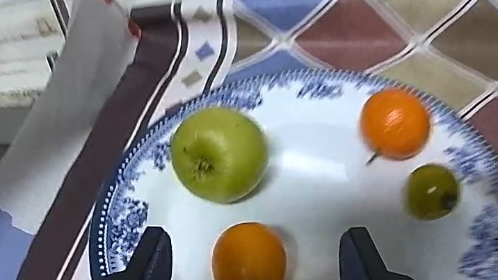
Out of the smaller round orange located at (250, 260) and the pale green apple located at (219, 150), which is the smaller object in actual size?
the smaller round orange
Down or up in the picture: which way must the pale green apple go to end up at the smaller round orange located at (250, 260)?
down
